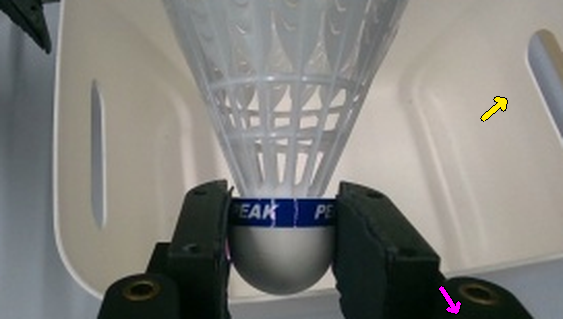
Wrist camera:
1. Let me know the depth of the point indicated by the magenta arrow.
65 millimetres
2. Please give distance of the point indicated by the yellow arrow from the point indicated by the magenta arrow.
272 millimetres
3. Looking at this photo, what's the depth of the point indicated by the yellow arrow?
303 millimetres
